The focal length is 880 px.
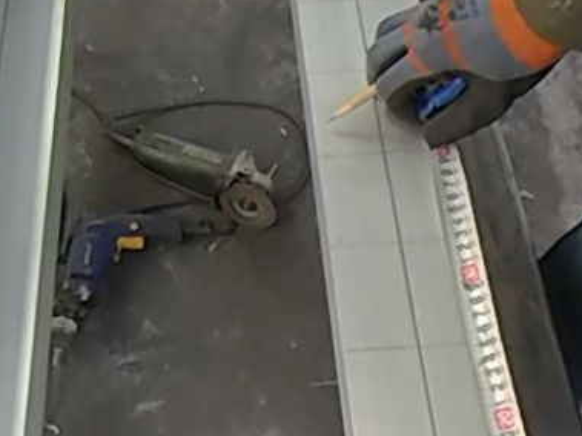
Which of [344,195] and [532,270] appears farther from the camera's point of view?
[532,270]

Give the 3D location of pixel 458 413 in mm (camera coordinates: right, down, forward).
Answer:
(103, 122, 569)

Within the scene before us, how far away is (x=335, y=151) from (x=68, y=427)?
2.412 ft

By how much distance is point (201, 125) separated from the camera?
1.434m

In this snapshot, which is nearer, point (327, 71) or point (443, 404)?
point (443, 404)

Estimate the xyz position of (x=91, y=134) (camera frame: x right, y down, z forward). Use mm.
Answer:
(-325, -136, 1407)

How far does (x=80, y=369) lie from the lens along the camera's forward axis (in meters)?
1.246

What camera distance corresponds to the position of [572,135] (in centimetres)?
146.5

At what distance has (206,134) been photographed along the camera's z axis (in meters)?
1.421

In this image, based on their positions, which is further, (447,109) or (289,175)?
(289,175)

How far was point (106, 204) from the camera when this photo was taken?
4.463 feet

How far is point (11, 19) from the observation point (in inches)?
26.53

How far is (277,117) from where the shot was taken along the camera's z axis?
1453mm

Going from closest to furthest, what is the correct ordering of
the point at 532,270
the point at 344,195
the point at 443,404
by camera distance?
the point at 443,404, the point at 344,195, the point at 532,270

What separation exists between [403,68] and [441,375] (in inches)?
8.14

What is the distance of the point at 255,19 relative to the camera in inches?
61.39

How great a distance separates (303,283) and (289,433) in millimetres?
226

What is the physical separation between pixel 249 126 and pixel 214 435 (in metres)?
0.500

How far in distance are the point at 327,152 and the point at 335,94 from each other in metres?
0.050

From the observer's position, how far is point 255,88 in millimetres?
1495

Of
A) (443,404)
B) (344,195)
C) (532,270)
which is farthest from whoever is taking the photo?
(532,270)

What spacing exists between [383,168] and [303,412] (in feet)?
2.191

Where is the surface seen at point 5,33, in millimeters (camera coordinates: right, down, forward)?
(-223, -144, 664)
